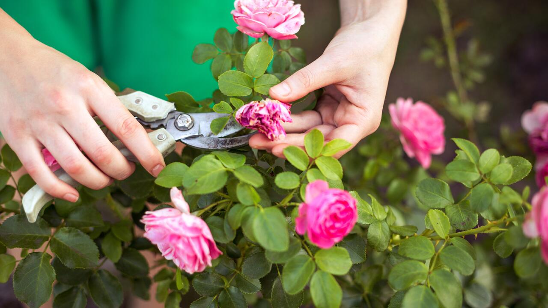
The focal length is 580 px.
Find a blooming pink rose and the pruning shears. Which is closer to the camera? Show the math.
Blooming pink rose: pixel (181, 235), depth: about 39.0 cm
Pruning shears: pixel (160, 137), depth: about 47.6 cm
Depths: 39.0 < 47.6
Answer: blooming pink rose
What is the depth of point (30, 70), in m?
0.45
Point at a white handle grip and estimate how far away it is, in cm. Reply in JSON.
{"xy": [43, 197], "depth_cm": 44.4}
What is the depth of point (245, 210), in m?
0.41
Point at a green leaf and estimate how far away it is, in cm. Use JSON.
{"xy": [74, 248], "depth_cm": 46.7}
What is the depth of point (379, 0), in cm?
56.8
